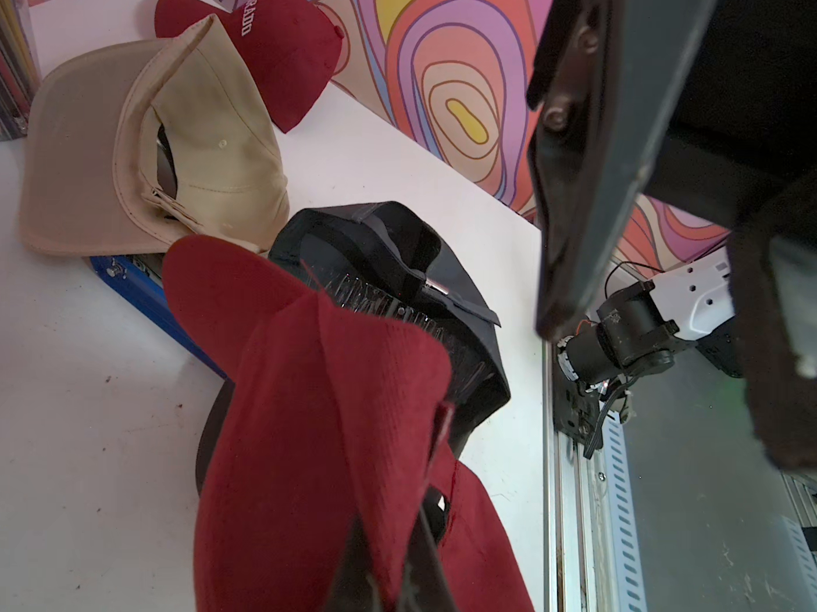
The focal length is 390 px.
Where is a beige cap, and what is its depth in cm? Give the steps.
Location: (97, 203)
Opposite edges: (149, 40), (154, 251)
Apparent size = √((154 - 149)² + (251 - 40)²) = 211 px
Real size ≈ 17.7 cm
Distance = focal length · real size / apparent size = 390 · 17.7 / 211 = 32.7 cm
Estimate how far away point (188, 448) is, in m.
0.284
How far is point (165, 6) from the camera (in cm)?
47.0
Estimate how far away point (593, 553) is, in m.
0.395
